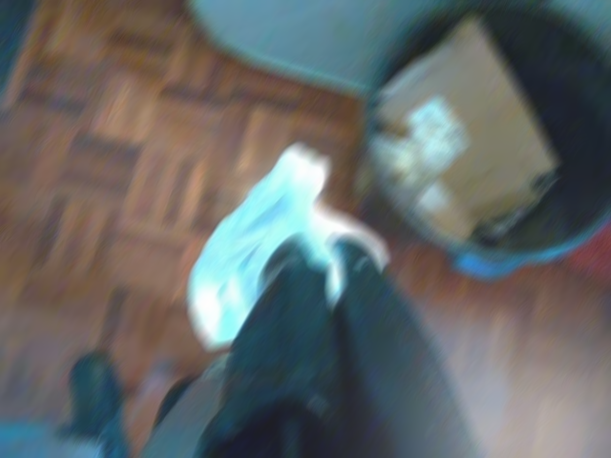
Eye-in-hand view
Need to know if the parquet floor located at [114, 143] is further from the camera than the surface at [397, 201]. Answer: yes
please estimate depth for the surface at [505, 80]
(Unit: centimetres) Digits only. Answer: 48.2
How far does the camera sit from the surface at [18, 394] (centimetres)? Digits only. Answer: 63.4
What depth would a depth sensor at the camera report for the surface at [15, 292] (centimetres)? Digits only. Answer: 65.3
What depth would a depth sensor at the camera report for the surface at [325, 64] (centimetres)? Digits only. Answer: 64.2
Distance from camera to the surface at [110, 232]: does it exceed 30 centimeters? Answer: yes
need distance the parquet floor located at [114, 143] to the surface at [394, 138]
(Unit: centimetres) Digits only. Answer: 48.9
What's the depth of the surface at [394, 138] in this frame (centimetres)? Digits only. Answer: 55.4
